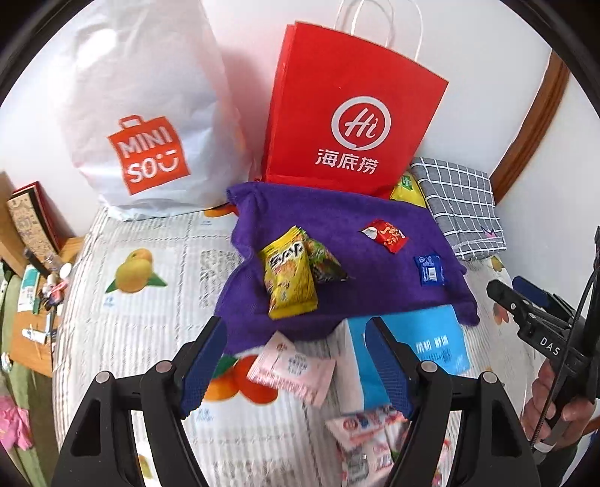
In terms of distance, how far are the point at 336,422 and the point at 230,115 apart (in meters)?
0.352

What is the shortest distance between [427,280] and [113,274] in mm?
440

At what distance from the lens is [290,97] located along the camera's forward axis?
222mm

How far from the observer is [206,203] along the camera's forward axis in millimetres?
304

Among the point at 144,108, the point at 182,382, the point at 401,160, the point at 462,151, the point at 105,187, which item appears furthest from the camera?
the point at 462,151

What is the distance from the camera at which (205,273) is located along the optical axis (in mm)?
258

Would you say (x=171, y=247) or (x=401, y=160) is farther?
(x=401, y=160)

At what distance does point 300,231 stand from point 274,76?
0.852 ft

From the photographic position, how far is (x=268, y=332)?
213 millimetres

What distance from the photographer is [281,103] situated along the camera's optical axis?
0.227 m

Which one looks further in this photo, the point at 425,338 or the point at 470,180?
the point at 470,180

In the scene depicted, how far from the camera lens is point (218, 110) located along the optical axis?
0.197m

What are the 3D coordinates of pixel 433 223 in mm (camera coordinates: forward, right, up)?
(370, 255, 69)

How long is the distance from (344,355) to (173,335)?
17.5cm

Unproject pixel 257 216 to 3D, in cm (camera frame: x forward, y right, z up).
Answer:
(29.3, -5.0, 5.7)

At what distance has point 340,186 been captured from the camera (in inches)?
13.75

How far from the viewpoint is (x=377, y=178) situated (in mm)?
339

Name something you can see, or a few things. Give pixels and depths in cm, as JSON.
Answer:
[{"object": "green snack packet", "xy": [324, 260], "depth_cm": 24.1}, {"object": "white Miniso bag", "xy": [146, 112], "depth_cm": 16.0}, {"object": "blue tissue pack", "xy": [435, 337], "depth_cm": 20.1}, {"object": "yellow snack packet", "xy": [289, 277], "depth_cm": 22.0}, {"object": "purple towel", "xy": [360, 225], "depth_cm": 36.0}, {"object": "pink packet", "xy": [293, 369], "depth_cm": 20.1}]
